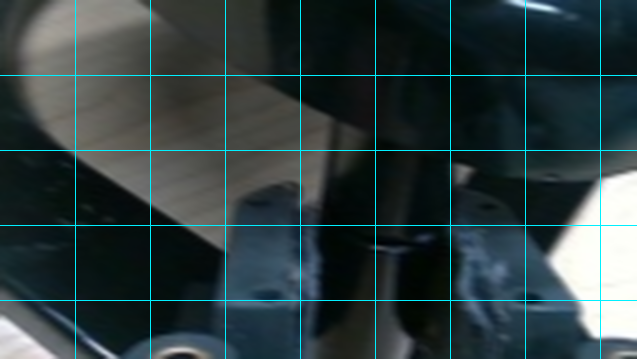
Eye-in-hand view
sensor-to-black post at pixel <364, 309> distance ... 0.095 m
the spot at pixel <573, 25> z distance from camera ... 0.068 m
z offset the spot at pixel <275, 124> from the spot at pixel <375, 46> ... 0.154 m
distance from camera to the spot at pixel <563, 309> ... 0.075 m
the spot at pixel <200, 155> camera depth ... 0.207 m
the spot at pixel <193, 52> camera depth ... 0.244 m
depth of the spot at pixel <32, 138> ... 0.184 m
